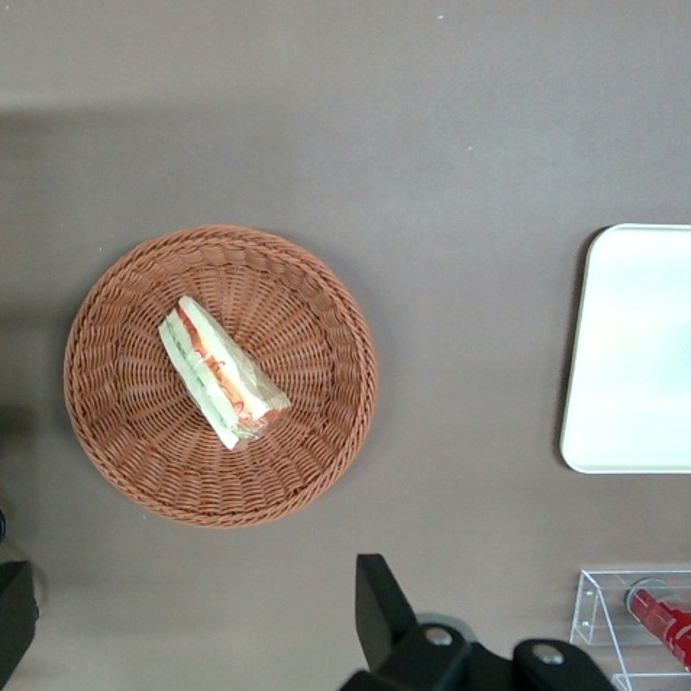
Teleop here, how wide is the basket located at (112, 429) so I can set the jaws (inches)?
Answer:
11.4 inches.
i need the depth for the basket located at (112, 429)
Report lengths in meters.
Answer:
0.554 meters.
